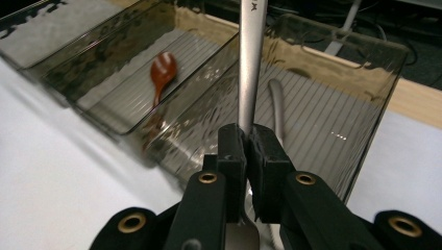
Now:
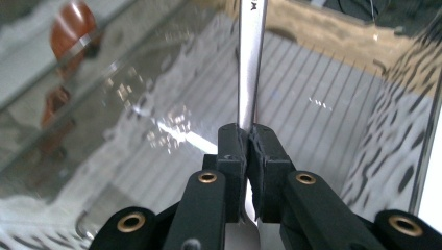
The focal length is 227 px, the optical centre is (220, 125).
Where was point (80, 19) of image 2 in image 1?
[168, 61]
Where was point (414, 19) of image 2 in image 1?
[385, 65]
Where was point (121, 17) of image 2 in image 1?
[206, 63]
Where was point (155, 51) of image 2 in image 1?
[224, 82]
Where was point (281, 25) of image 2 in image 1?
[300, 67]
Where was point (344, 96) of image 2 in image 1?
[343, 114]
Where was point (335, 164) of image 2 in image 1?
[334, 156]
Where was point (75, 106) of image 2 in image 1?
[177, 111]
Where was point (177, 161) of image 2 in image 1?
hidden
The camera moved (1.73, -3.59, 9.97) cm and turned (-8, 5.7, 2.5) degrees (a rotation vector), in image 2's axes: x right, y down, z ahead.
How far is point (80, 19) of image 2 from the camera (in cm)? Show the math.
Match in image 1: (168, 61)
Lens distortion: small
Corrected for the turn = (168, 61) rotated by (8, -5.7, -2.5) degrees = (136, 26)
Shift in x = 136 - 80 = 56 px
Pixels from centre = 136 - 220 = -84 px
Depth = (focal length × move right - pixels from centre × move ahead) / shift = (227 × 1.73 - (-84) × 9.97) / 56 = (392.71 - (-837.48)) / 56 = 1230.19 / 56 = 22.0 cm
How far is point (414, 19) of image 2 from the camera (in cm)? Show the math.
Match in image 1: (385, 65)
Lens distortion: small
Corrected for the turn = (385, 65) rotated by (8, -5.7, -2.5) degrees = (356, 28)
Shift in x = 356 - 414 = -58 px
Pixels from centre = 356 - 220 = 136 px
Depth = (focal length × move right - pixels from centre × move ahead) / shift = (227 × 1.73 - 136 × 9.97) / (-58) = (392.71 - 1355.92) / (-58) = -963.21 / (-58) = 16.6 cm
